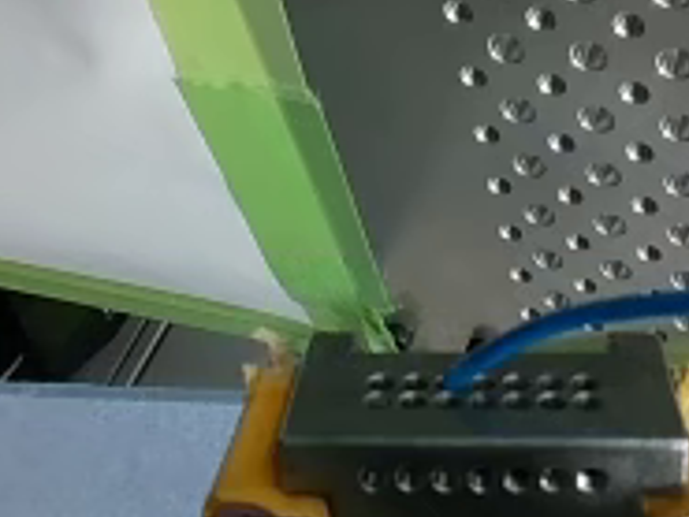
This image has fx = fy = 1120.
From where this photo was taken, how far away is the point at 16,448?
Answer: 0.489 m
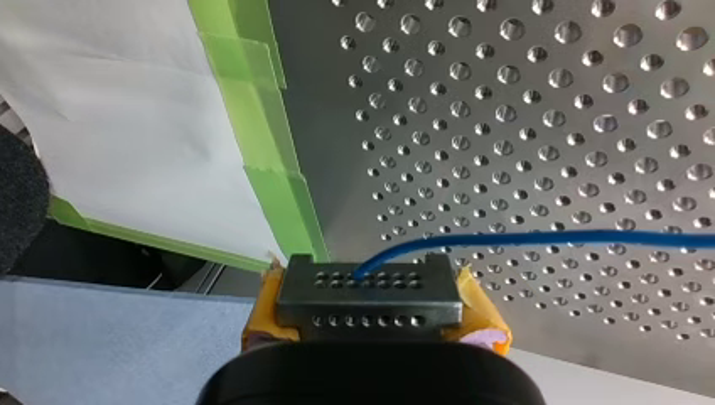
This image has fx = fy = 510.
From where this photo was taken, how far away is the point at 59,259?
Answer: 0.753 m
